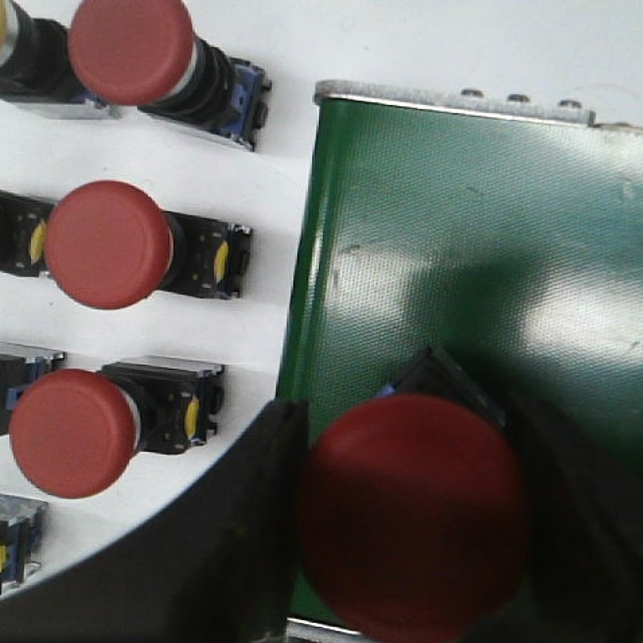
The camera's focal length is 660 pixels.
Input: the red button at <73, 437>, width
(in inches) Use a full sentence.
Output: Edge to edge, the red button at <73, 437> spans 1.5 inches.
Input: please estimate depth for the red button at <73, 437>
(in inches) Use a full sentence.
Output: The camera sees the red button at <73, 437> at a depth of 7.6 inches.
